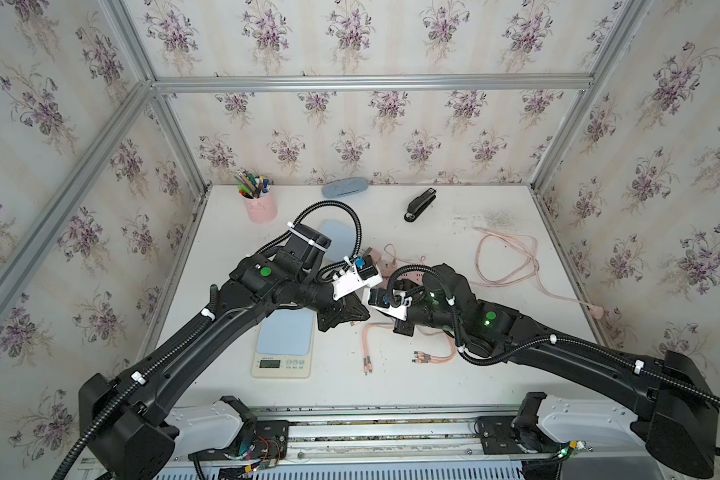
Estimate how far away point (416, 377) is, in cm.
82.9
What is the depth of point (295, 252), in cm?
56.4
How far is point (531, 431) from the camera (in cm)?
65.0
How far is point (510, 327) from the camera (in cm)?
54.3
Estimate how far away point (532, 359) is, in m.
0.52
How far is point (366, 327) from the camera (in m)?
0.89
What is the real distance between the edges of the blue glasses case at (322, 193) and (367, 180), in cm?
15.7
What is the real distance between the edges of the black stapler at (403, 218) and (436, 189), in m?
0.15
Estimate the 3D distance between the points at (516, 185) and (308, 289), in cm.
95.7
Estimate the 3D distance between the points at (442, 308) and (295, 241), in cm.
26.5
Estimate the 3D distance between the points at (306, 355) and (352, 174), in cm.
62.4
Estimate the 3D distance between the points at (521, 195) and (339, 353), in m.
0.81
